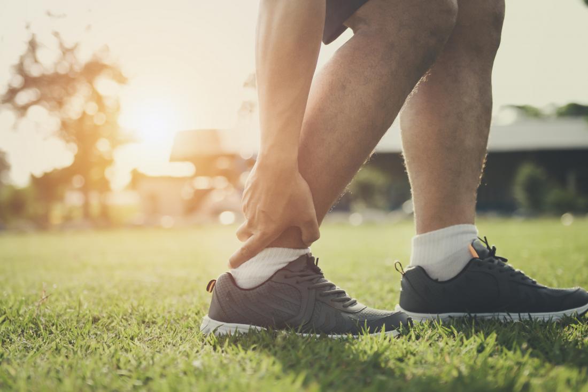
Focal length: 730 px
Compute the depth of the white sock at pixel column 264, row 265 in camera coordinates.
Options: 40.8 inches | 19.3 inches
40.8 inches
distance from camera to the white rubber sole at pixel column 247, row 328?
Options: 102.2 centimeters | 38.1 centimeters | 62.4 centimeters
102.2 centimeters
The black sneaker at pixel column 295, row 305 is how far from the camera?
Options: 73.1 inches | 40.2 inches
40.2 inches
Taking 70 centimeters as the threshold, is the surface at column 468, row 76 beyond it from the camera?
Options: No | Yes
Yes
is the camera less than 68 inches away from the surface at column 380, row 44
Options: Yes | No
Yes
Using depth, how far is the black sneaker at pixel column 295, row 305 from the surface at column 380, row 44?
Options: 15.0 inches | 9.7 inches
15.0 inches
